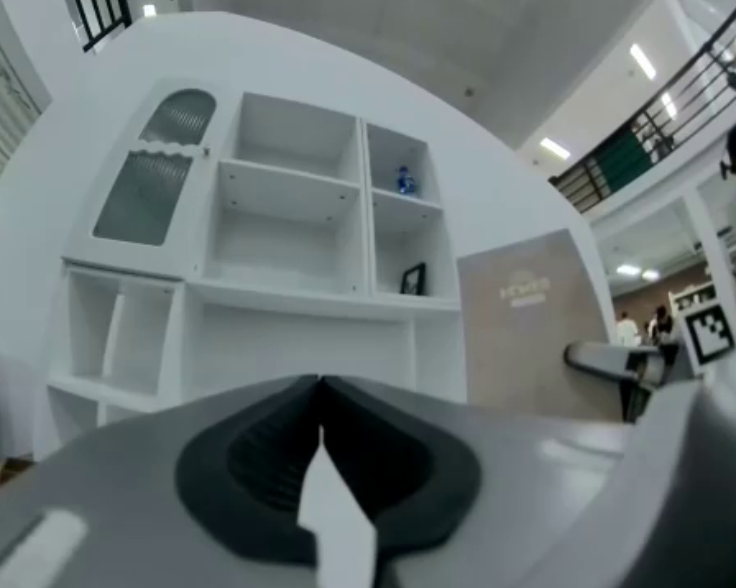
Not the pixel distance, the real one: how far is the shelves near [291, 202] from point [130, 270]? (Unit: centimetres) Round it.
49 centimetres.

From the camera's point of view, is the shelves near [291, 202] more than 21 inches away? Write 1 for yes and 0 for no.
1

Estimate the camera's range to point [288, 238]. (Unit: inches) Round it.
31 inches.

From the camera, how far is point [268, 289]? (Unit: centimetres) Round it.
50 centimetres.

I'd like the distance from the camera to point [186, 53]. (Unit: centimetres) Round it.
81 centimetres.

